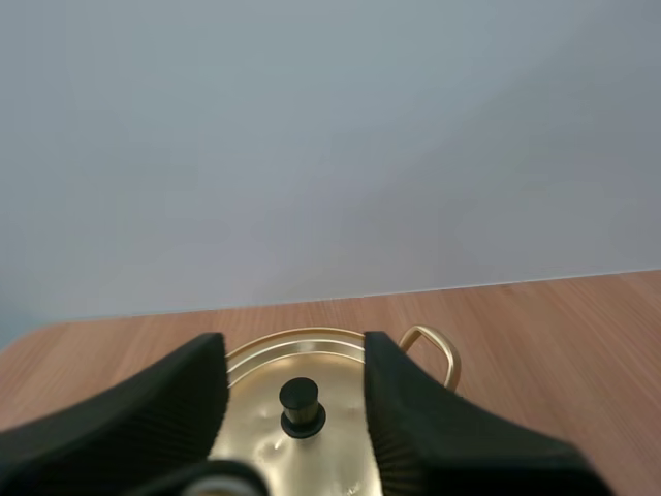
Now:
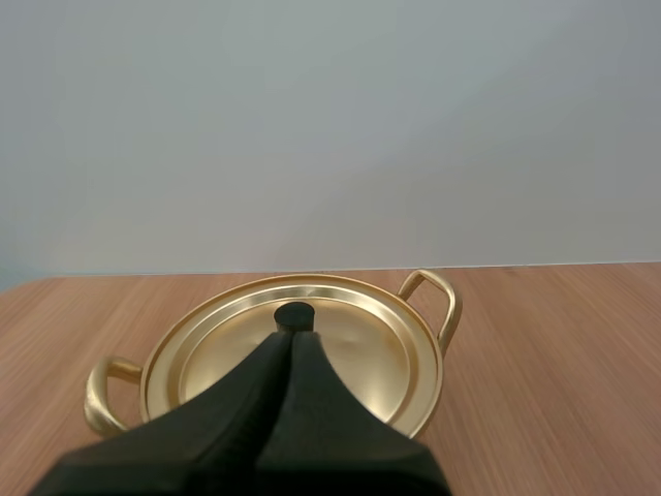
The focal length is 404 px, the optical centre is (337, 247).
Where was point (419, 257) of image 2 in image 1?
[417, 280]
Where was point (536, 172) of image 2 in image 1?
[529, 194]
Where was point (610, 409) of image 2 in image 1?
[609, 444]
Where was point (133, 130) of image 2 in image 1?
[124, 182]
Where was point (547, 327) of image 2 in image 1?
[546, 352]
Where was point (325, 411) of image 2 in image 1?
on the gripper
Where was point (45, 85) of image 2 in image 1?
[32, 145]
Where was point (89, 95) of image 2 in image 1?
[76, 152]
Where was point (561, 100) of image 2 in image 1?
[551, 125]
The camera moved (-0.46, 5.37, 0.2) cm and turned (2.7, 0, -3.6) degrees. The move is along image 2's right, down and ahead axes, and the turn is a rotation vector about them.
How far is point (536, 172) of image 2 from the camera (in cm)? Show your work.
Same point in image 1: (529, 194)
Lens distortion: small
Without the rotation = (529, 194) rotated by (-2.7, 0, 3.6) degrees = (531, 225)
Shift in y = 225 - 172 = 53 px
Pixels from centre = 225 - 247 = -22 px
Depth = (focal length * move down - pixels from centre * move ahead) / shift = (404 * 5.37 - (-22) * 0.2) / 53 = (2169.48 - (-4.4)) / 53 = 2173.88 / 53 = 41.0 cm
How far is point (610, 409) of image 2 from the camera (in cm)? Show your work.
Same point in image 1: (609, 444)
Lens distortion: small
Without the rotation = (609, 444) rotated by (-2.7, 0, 3.6) degrees = (602, 485)
Shift in y = 485 - 409 = 76 px
Pixels from centre = 485 - 247 = 238 px
Depth = (focal length * move down - pixels from centre * move ahead) / shift = (404 * 5.37 - 238 * 0.2) / 76 = (2169.48 - 47.6) / 76 = 2121.88 / 76 = 27.9 cm
